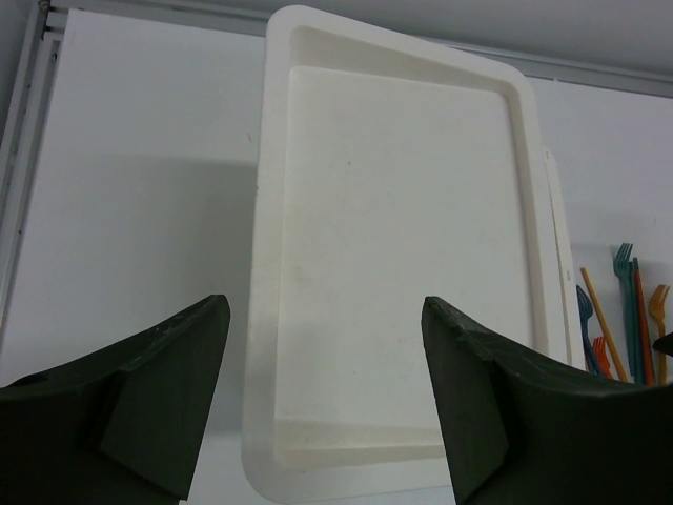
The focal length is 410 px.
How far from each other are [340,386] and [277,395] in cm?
3.7

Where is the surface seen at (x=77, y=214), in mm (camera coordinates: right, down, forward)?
(-304, -51, 473)

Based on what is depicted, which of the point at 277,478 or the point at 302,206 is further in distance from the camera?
the point at 302,206

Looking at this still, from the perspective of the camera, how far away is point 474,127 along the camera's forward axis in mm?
292

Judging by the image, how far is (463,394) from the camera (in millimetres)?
100

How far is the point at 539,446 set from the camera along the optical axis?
62mm

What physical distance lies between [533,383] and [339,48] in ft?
0.835

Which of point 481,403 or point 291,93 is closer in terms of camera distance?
point 481,403

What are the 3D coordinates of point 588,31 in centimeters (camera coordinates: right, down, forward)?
(37.2, -33.9, 60.6)

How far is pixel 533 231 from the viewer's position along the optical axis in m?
0.272

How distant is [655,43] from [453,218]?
61.6 cm

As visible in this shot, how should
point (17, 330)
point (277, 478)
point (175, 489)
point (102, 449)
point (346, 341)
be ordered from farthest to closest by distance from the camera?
1. point (17, 330)
2. point (346, 341)
3. point (277, 478)
4. point (175, 489)
5. point (102, 449)

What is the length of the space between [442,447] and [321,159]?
0.609 ft

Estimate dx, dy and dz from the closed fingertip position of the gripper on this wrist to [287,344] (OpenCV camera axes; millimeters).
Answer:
(-23, 31, 77)

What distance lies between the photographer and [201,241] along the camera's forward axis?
0.492 metres

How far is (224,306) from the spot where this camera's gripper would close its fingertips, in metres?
0.036

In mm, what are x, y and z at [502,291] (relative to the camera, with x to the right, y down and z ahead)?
(105, 22, 264)

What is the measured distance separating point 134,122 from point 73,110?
7.3 cm

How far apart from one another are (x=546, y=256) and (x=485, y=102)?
0.121 meters

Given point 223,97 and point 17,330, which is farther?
point 223,97

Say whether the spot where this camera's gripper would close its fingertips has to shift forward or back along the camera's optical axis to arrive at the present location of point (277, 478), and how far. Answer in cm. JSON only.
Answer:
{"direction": "forward", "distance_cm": 4.4}

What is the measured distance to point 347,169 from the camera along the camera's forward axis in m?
0.264

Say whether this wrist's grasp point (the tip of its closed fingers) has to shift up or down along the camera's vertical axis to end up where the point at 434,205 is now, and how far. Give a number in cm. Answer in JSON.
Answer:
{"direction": "up", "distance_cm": 5.1}

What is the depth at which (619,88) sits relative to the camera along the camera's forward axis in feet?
2.178

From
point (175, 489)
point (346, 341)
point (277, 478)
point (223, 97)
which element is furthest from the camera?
point (223, 97)

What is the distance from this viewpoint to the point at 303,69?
27.1 cm

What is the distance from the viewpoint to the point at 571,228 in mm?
586
